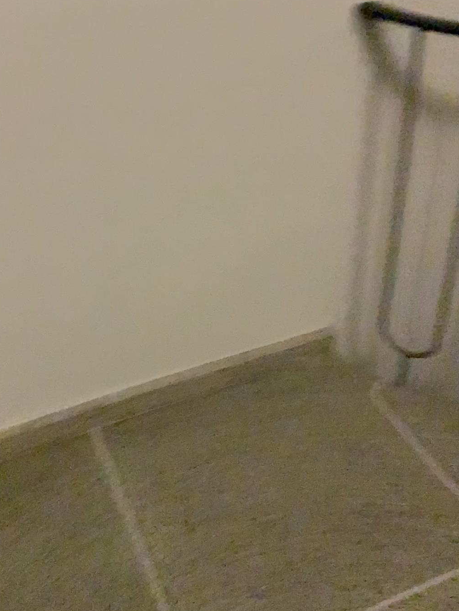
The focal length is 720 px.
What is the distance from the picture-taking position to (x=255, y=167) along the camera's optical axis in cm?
162

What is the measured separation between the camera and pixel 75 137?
4.59ft

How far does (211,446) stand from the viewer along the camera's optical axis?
5.73 feet

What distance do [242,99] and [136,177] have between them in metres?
0.28

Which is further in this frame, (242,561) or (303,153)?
(303,153)

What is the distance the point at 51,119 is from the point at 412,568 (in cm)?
113

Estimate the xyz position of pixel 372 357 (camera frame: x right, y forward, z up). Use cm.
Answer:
(40, 207, -15)

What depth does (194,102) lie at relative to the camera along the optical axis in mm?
1463

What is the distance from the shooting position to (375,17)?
1.53 meters

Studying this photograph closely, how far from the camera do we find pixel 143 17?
1.32 meters

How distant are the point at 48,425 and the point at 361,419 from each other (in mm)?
767

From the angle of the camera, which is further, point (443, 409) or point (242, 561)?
point (443, 409)

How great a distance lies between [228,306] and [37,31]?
2.70 feet

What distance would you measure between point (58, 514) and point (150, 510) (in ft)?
0.66

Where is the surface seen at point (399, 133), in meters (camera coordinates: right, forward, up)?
(0.41, 1.75, 0.42)

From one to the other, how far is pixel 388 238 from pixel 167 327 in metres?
0.64

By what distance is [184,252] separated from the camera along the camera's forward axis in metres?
1.67

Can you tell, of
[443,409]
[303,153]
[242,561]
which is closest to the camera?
[242,561]

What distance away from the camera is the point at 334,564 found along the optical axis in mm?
1488

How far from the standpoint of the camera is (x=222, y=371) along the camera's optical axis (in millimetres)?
1915

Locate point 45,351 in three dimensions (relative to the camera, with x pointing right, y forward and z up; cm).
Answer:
(-42, 166, -10)

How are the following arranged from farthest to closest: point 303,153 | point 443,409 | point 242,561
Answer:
1. point 443,409
2. point 303,153
3. point 242,561

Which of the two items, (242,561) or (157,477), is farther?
(157,477)
